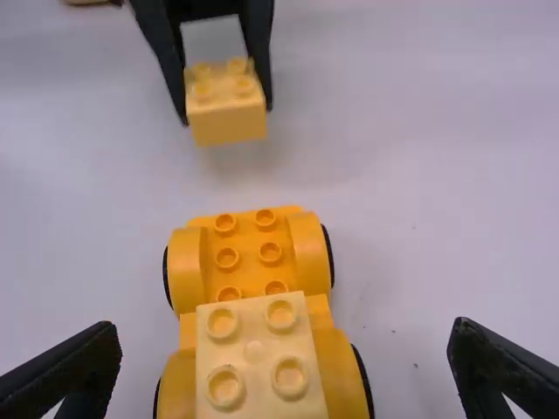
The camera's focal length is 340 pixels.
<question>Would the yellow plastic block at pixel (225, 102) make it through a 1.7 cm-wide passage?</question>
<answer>No.</answer>
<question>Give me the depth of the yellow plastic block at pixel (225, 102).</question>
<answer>5.6 in.</answer>
